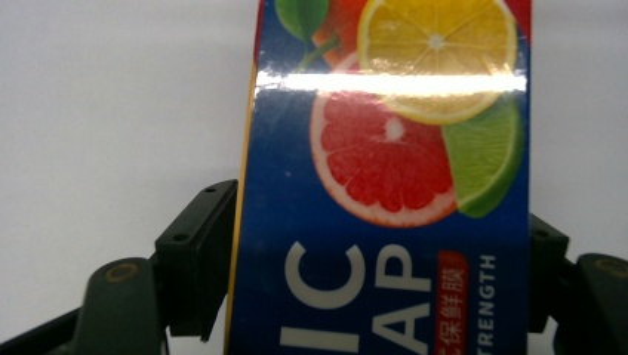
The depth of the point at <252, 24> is 12.5 centimeters.
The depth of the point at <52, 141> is 12.3 centimeters.
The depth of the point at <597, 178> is 11.6 centimeters.
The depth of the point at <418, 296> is 5.1 centimeters.
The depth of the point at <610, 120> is 11.8 centimeters.
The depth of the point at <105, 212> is 11.9 centimeters.
